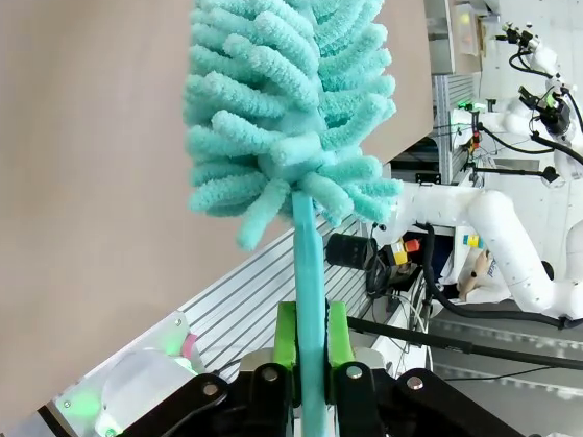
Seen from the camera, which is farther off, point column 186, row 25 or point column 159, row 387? point column 159, row 387
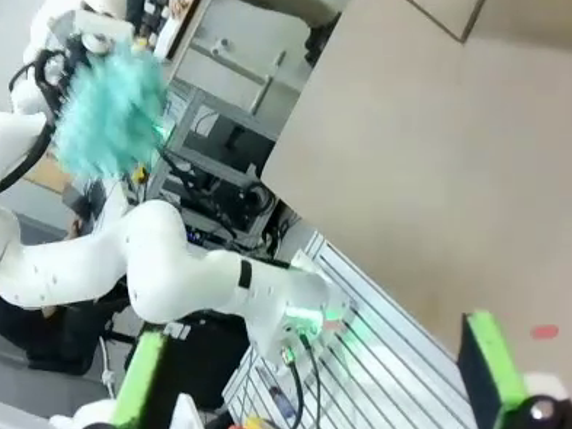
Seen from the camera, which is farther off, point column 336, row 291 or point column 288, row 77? point column 288, row 77
